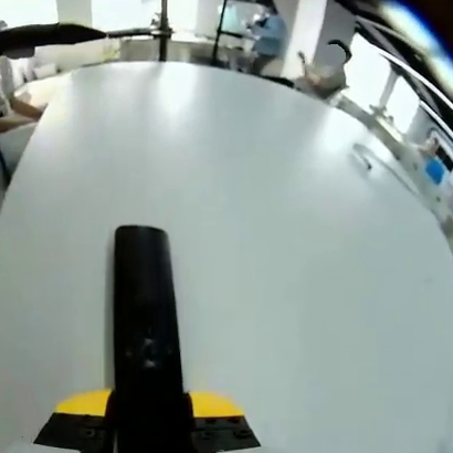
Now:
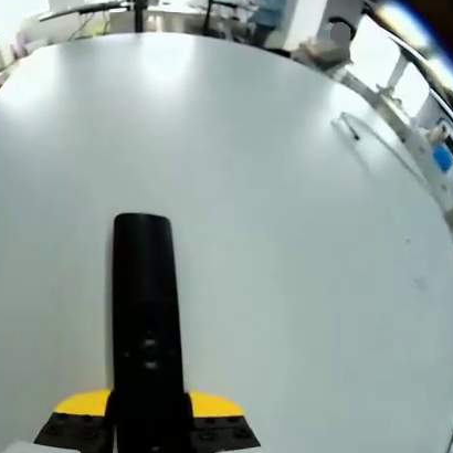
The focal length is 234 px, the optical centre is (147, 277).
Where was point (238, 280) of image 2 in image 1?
[328, 280]
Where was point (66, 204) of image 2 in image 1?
[191, 213]
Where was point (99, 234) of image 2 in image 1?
[230, 242]
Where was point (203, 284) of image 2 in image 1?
[310, 283]
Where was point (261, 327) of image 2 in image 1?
[346, 314]
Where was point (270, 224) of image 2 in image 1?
[335, 240]
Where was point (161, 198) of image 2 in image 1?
[267, 216]
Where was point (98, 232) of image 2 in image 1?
[229, 240]
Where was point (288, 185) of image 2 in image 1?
[338, 210]
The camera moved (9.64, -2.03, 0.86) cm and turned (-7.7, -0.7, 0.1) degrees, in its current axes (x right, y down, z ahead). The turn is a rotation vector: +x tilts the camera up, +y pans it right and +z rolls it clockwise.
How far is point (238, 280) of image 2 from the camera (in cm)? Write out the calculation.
Same point in image 1: (328, 280)
Lens distortion: too large to triangulate
Depth: about 14.4 cm
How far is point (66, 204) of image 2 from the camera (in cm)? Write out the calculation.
Same point in image 1: (191, 213)
Lens distortion: too large to triangulate
Depth: about 16.0 cm
